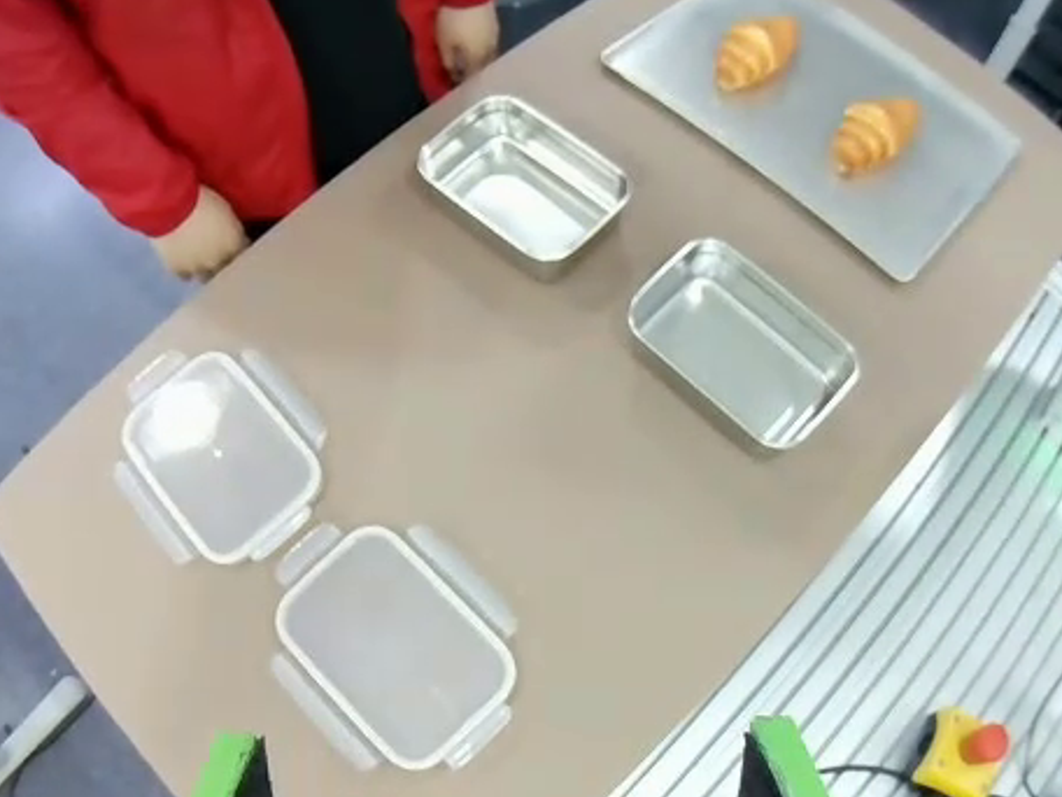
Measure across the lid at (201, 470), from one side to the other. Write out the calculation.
True size ~ 13.3 cm
Edges: (162, 504), (275, 410)
Size in the image = sqrt((275 - 162)**2 + (504 - 410)**2) = 147 px
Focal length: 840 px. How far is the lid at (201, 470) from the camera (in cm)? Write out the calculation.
Distance from the camera = focal length * true size / size in the image = 840 * 13.3 / 147 = 76.0 cm
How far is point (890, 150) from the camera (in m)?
0.766
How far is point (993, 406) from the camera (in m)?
0.868
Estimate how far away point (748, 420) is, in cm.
71.7
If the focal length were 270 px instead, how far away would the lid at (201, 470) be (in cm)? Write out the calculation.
Distance from the camera = focal length * true size / size in the image = 270 * 13.3 / 147 = 24.4 cm
